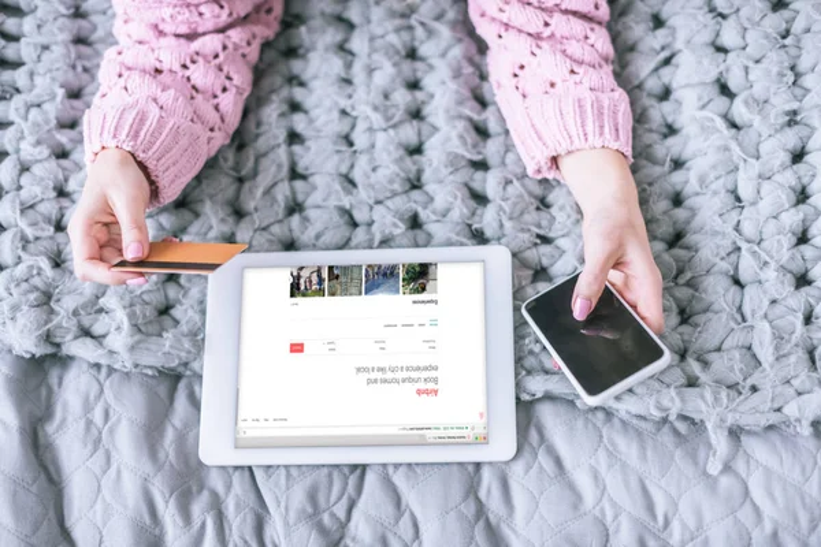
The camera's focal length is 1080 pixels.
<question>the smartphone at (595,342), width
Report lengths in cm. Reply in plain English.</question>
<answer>The smartphone at (595,342) is roughly 6.3 centimeters across.</answer>
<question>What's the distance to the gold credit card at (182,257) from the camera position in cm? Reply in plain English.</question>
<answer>The distance from the camera to the gold credit card at (182,257) is 69.1 centimeters.</answer>
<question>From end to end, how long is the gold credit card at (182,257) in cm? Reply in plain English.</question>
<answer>The object referred to as the gold credit card at (182,257) is roughly 8.8 centimeters long.</answer>
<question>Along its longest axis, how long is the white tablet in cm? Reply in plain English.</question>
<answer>Judging from the image, the white tablet is about 20.5 centimeters long.</answer>
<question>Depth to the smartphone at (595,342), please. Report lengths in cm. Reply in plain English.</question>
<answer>The smartphone at (595,342) appears at a camera distance of 69.4 centimeters.</answer>
